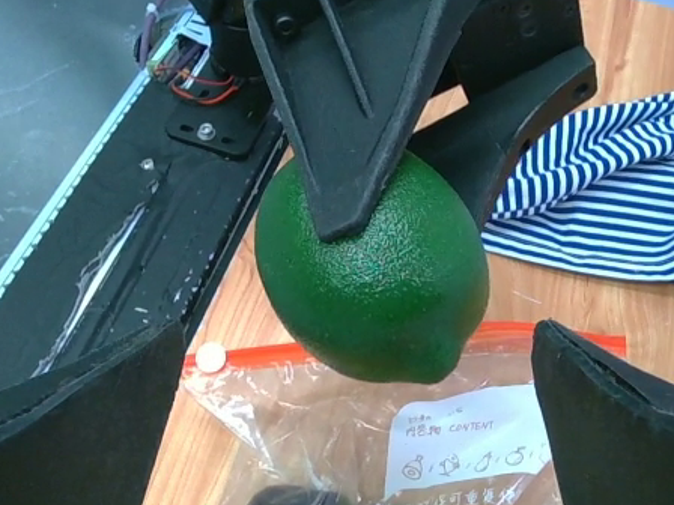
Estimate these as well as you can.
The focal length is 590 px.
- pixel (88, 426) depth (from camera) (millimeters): 105
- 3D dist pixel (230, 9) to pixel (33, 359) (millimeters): 262
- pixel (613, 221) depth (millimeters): 437
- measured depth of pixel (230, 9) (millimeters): 400
